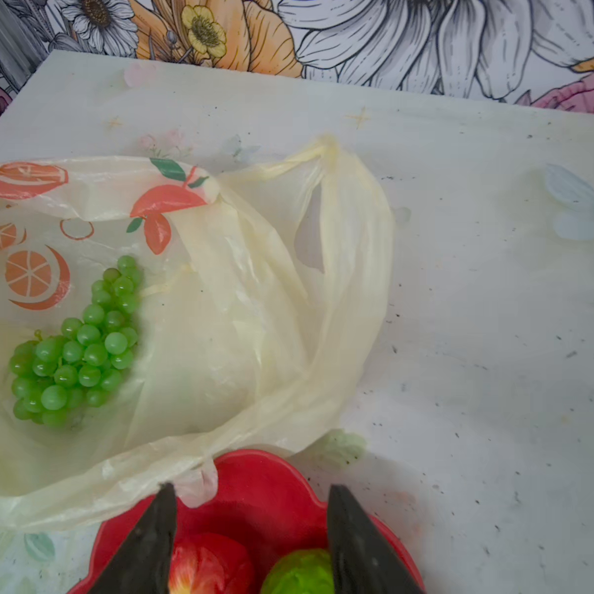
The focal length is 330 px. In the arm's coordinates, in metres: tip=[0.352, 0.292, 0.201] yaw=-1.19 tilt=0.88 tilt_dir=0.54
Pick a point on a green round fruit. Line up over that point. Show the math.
Green round fruit: at (302, 574)
Where the gripper would land: (286, 482)
Offset right in the picture ≈ 0.008 m
Offset up in the picture ≈ -0.047 m
Picture right, in the arm's axes = (cos(yaw), sin(yaw)) = (cos(-1.19), sin(-1.19)) = (0.372, -0.928)
Picture up, in the arm's axes = (-sin(yaw), cos(yaw)) = (0.928, 0.372)
Move = offset right × picture right + offset up × picture up = 0.008 × (0.372, -0.928) + (-0.047) × (0.928, 0.372) = (-0.041, -0.025) m
Target = tip + move = (0.352, 0.292) + (-0.041, -0.025) = (0.311, 0.267) m
Distance to move = √((-0.041)² + (-0.025)²) = 0.048 m
Already lined up (within 0.02 m)? 0.048 ≥ 0.02, so no
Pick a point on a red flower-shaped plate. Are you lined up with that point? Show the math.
Red flower-shaped plate: at (266, 510)
Where the gripper would land: (286, 482)
Offset right in the picture ≈ -0.019 m
Offset up in the picture ≈ -0.019 m
Picture right, in the arm's axes = (cos(yaw), sin(yaw)) = (cos(-1.19), sin(-1.19)) = (0.372, -0.928)
Picture up, in the arm's axes = (-sin(yaw), cos(yaw)) = (0.928, 0.372)
Move = offset right × picture right + offset up × picture up = -0.019 × (0.372, -0.928) + (-0.019) × (0.928, 0.372) = (-0.025, 0.011) m
Target = tip + move = (0.352, 0.292) + (-0.025, 0.011) = (0.327, 0.303) m
Distance to move = √((-0.025)² + 0.011²) = 0.027 m
Lined up (within 0.02 m)? 0.027 ≥ 0.02, so no
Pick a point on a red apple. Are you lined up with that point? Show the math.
Red apple: at (213, 568)
Where the gripper would land: (286, 482)
Offset right in the picture ≈ -0.046 m
Offset up in the picture ≈ -0.044 m
Picture right, in the arm's axes = (cos(yaw), sin(yaw)) = (cos(-1.19), sin(-1.19)) = (0.372, -0.928)
Picture up, in the arm's axes = (-sin(yaw), cos(yaw)) = (0.928, 0.372)
Move = offset right × picture right + offset up × picture up = -0.046 × (0.372, -0.928) + (-0.044) × (0.928, 0.372) = (-0.058, 0.026) m
Target = tip + move = (0.352, 0.292) + (-0.058, 0.026) = (0.294, 0.318) m
Distance to move = √((-0.058)² + 0.026²) = 0.064 m
Lined up (within 0.02 m)? 0.064 ≥ 0.02, so no
